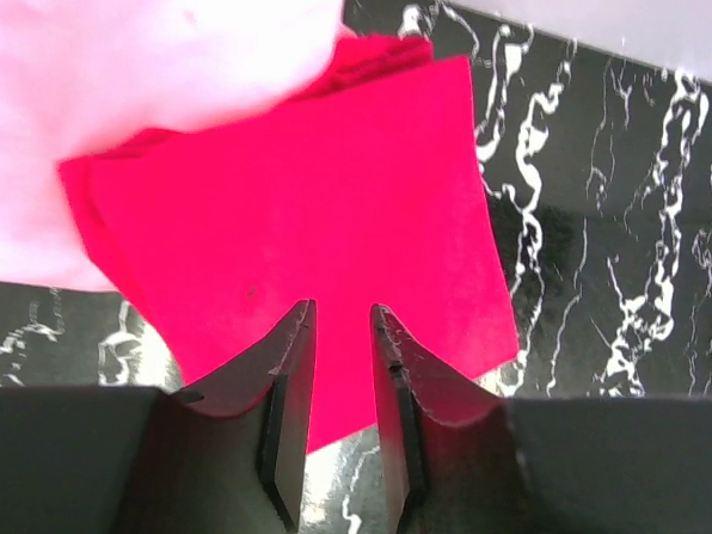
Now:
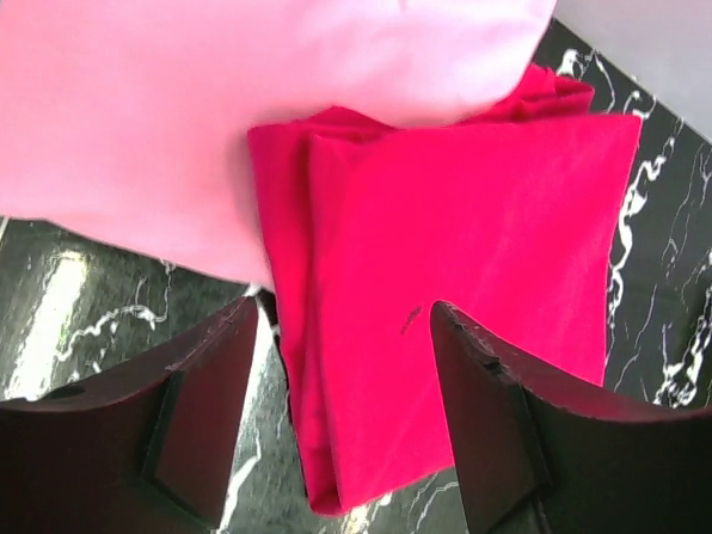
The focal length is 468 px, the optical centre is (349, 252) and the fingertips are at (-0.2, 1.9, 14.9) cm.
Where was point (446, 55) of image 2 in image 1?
[244, 53]
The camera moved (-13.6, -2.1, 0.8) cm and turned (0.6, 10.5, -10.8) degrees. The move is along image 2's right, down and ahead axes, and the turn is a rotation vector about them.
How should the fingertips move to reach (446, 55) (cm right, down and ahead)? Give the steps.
Match in image 1: (244, 53)
Lens distortion: small
With the camera's turn undone = (244, 53) rotated by (-0.6, -10.5, 10.8) degrees = (192, 23)
Shift in x = 192 - 446 = -254 px
Pixels from centre = 192 - 349 = -157 px
Depth = (focal length * move right - pixels from centre * move ahead) / shift = (468 * (-13.6) - (-157) * 0.8) / (-254) = (-6364.8 - (-125.6)) / (-254) = -6239.2 / (-254) = 24.6 cm
Right of the camera = (x - centre x) * depth / focal length = (446 - 349) * 24.6 / 468 = 5.1 cm
Down from the camera = (y - centre y) * depth / focal length = (55 - 252) * 24.6 / 468 = -10.4 cm
From the fingertips = (right, down, depth) - fingertips = (5.1, -10.4, 24.6) - (-0.2, 1.9, 14.9) = (5.3, -12.3, 9.7) cm
If I closed now, would that point be between the fingertips? no
